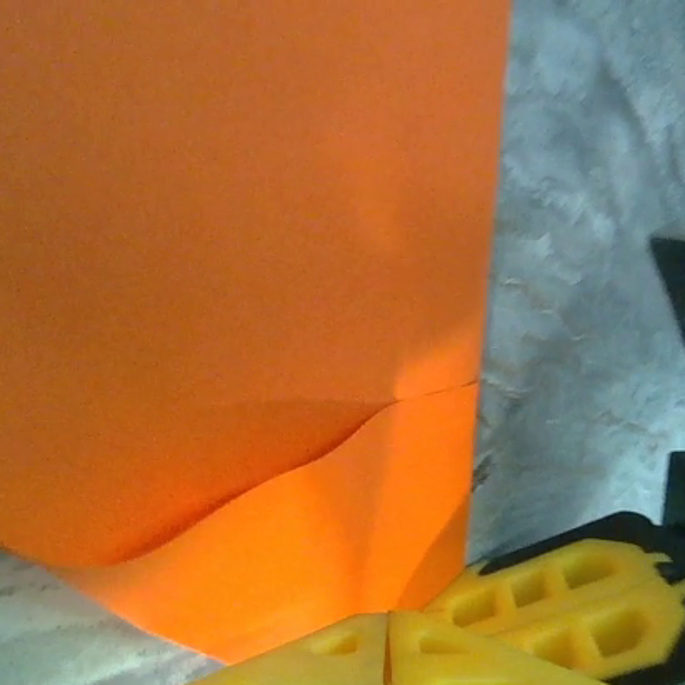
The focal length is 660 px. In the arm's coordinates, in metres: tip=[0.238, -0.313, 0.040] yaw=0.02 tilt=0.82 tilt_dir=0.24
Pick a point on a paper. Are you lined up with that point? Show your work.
Paper: pixel (169, 250)
Going straight down, the gripper lands at: (285, 587)
Offset right in the image ≈ -0.015 m
Offset up in the image ≈ 0.055 m
Image right, in the arm's axes = (cos(yaw), sin(yaw)) = (cos(0.02), sin(0.02)) = (1.000, 0.020)
Image up, in the arm's axes = (-sin(yaw), cos(yaw)) = (-0.020, 1.000)
Move = offset right × image right + offset up × image up = -0.015 × (1.000, 0.020) + 0.055 × (-0.020, 1.000) = (-0.016, 0.055) m
Goal = tip + move = (0.238, -0.313) + (-0.016, 0.055) = (0.222, -0.258) m
Length of the move = √((-0.016)² + 0.055²) = 0.057 m
Lined up (within 0.02 m)? 0.057 ≥ 0.02, so no
